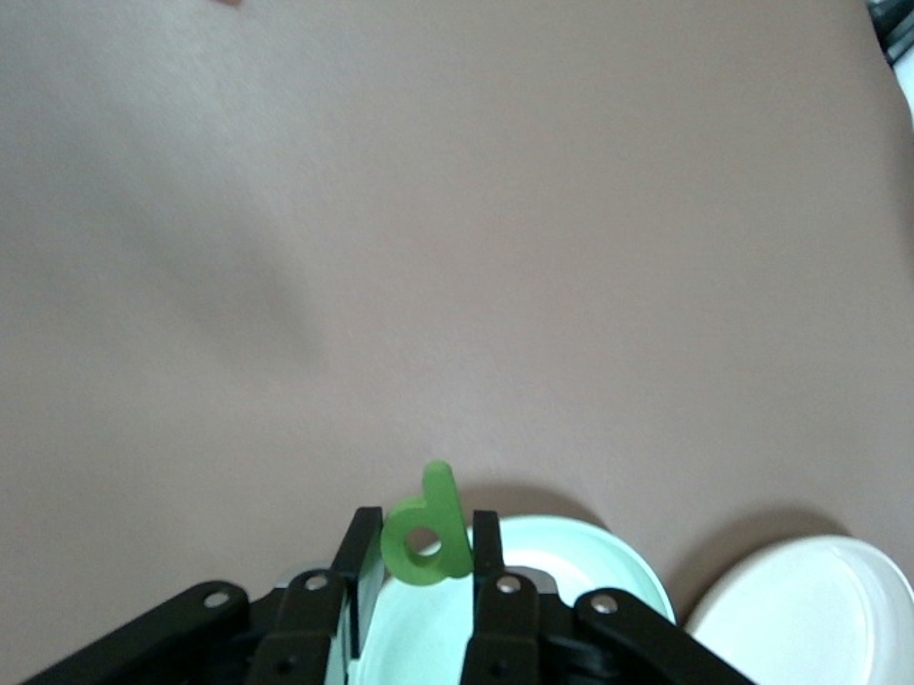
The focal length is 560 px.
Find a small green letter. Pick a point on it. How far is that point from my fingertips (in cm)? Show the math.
Where the fingertips would meet: pixel (426, 557), depth ≈ 16.4 cm
Small green letter: pixel (436, 513), depth ≈ 13.8 cm
Ahead = object depth - fingertip depth = 13.8 - 16.4 = -2.6 cm
Right of the fingertips ≈ 0.4 cm
Down from the fingertips ≈ -2.1 cm
Distance = √(ahead² + right² + down²) = √((-2.6)² + 0.4² + (-2.1)²) = 3.4 cm
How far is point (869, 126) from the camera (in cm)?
34.5
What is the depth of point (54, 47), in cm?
22.8
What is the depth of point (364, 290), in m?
0.272
